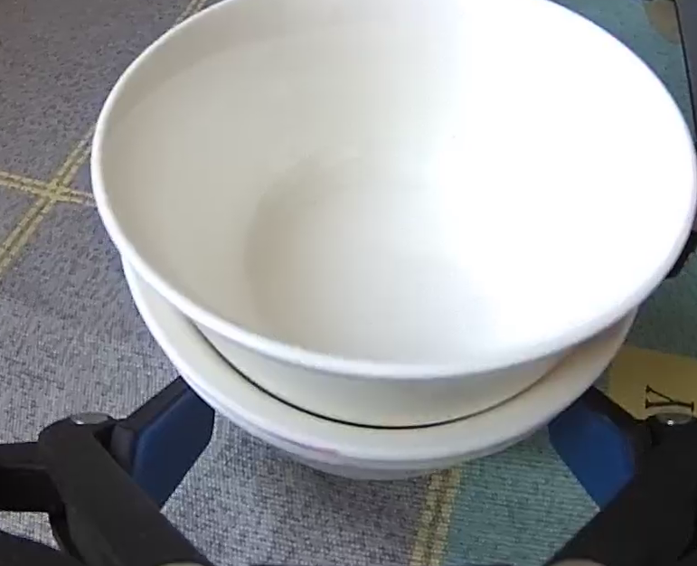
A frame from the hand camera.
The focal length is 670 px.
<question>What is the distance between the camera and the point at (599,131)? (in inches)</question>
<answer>Estimated at 5.3 in.</answer>
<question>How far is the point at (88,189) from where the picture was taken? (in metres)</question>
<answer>I'd estimate 0.232 m.</answer>
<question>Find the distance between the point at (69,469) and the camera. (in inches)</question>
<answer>About 3.3 in from the camera.</answer>
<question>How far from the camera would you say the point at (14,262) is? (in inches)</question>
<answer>About 8.3 in.</answer>
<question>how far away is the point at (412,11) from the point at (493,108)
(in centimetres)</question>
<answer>The distance is about 3.0 cm.</answer>
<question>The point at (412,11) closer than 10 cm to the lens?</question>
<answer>No</answer>
